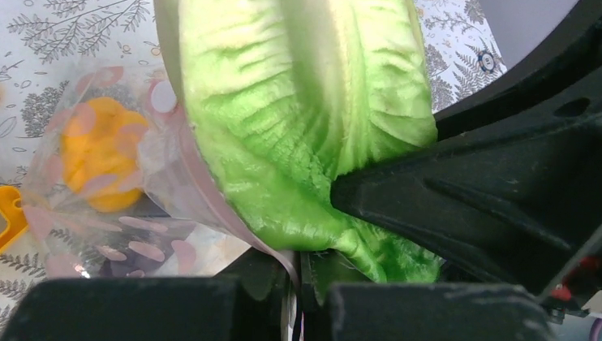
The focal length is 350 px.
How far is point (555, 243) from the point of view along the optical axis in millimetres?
111

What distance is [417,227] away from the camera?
12.4 centimetres

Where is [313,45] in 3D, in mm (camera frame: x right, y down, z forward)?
(4, -38, 106)

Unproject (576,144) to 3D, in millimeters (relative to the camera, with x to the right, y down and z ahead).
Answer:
(83, -8, 104)

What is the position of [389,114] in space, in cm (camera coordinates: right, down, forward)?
(3.1, -1.9, 12.2)

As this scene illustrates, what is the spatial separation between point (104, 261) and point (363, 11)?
27.5 cm

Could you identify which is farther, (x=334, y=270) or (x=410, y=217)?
(x=410, y=217)

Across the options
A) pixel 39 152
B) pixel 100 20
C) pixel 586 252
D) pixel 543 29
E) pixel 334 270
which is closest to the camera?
pixel 334 270

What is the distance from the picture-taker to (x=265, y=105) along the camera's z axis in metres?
0.11

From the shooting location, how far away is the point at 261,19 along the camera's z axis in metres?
0.11

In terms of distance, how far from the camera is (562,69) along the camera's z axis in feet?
0.39

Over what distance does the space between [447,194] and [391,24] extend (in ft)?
0.20

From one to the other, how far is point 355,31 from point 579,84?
6.7 cm

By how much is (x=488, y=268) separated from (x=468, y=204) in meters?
0.03

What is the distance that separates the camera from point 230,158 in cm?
10.8

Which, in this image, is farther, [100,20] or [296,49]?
[100,20]

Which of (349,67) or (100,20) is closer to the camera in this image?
(349,67)

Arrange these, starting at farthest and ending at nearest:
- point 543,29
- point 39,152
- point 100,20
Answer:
point 543,29, point 100,20, point 39,152

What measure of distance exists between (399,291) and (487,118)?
11.9cm

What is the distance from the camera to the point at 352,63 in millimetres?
107

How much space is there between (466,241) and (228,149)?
90 millimetres

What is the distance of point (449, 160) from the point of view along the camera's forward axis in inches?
4.51

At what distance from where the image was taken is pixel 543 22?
566mm
